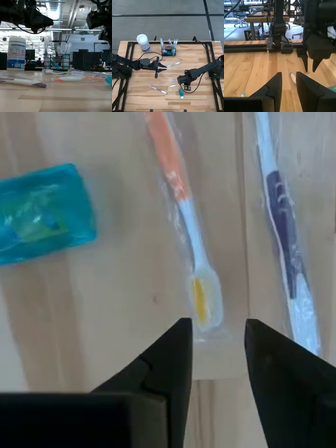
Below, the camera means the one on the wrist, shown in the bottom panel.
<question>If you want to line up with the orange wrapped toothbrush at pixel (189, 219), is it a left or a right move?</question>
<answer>left</answer>
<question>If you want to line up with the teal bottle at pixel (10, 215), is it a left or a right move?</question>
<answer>left</answer>
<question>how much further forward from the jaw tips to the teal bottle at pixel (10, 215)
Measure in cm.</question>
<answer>4.4 cm</answer>
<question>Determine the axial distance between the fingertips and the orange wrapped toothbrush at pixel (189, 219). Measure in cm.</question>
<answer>5.8 cm</answer>
